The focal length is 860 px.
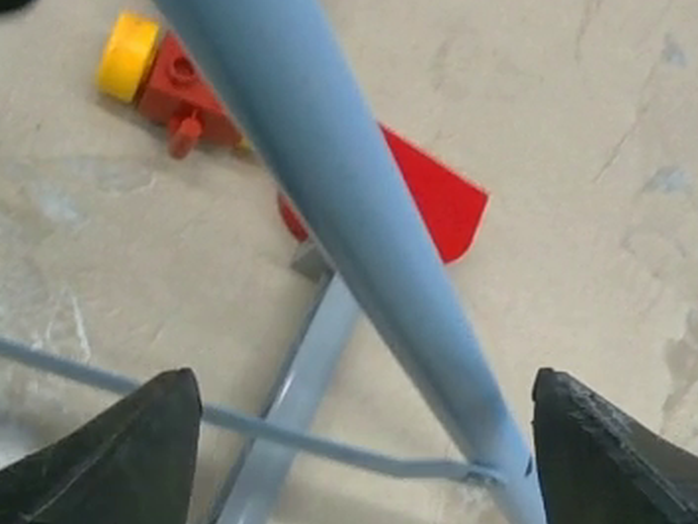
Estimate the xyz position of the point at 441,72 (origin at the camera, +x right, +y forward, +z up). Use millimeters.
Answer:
(38, 350, 77)

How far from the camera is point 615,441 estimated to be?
0.112 metres

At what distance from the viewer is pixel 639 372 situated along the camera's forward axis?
1.141 ft

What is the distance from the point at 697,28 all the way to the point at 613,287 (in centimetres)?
16.0

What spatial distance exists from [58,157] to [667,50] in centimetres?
29.1

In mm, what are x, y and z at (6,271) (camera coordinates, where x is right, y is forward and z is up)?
(-102, 258, -3)

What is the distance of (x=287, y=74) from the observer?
0.084m

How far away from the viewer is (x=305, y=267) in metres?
0.293

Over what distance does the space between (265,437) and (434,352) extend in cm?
13.3

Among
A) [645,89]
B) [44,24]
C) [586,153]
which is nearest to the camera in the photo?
[44,24]

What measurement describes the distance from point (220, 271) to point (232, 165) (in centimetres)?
3.9

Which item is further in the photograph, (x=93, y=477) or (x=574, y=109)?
(x=574, y=109)

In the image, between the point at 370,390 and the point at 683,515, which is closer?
the point at 683,515

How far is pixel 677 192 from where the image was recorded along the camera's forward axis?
1.272 ft

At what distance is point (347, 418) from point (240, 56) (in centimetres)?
22.1

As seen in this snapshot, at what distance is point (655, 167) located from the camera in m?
0.386

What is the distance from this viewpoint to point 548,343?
33.3 cm

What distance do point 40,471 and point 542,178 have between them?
11.35 inches

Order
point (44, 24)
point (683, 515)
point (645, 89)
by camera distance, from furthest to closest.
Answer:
point (645, 89) → point (44, 24) → point (683, 515)

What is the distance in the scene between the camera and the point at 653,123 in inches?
15.52

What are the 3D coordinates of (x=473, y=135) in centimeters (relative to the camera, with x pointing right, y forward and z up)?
(5.1, 34.7, 5.1)

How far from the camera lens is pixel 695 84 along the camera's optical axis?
41.5cm
